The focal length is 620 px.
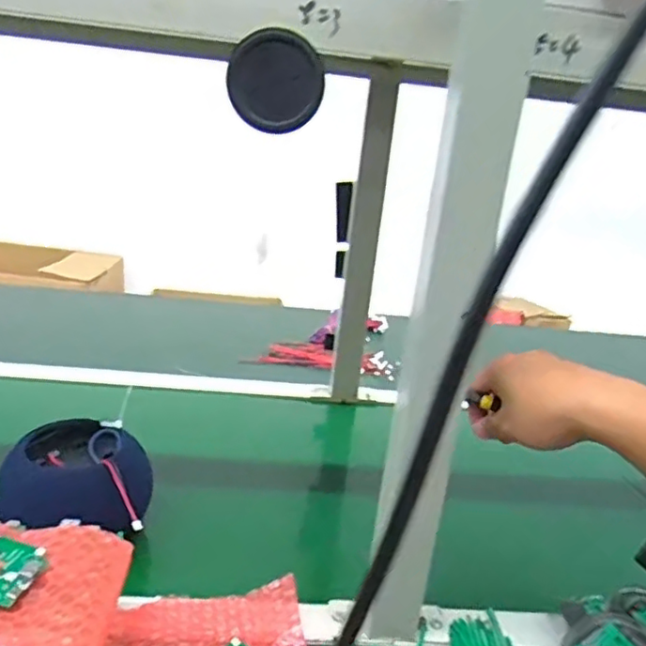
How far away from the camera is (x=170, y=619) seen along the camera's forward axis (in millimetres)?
497

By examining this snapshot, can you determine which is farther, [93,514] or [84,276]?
[84,276]

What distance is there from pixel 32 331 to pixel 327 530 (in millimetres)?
696

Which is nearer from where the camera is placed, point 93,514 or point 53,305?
point 93,514

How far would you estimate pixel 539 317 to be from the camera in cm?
233.2

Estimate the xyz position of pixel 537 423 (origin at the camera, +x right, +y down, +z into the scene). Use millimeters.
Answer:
(153, 72, 445)

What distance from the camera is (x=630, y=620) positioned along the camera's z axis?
20.25 inches

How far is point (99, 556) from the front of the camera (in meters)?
0.438

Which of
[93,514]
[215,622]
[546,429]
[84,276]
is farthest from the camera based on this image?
[84,276]

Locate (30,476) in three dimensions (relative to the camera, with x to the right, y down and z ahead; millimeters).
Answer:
(-260, 137, 555)

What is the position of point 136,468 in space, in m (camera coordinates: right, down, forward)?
(-0.181, 0.141, 0.605)

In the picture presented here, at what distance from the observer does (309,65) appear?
15.56 inches

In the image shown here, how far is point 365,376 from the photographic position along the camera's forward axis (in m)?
0.977

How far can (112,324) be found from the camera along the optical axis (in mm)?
1238

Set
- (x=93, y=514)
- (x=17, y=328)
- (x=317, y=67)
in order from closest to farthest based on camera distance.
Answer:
1. (x=317, y=67)
2. (x=93, y=514)
3. (x=17, y=328)

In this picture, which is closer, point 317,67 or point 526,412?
point 317,67

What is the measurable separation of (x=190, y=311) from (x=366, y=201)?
1.837 ft

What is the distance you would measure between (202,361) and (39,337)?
0.990 feet

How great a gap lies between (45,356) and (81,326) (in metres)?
0.094

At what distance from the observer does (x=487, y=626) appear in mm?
537

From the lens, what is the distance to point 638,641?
1.633ft

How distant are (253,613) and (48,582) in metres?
0.174

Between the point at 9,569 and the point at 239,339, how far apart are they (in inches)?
33.34
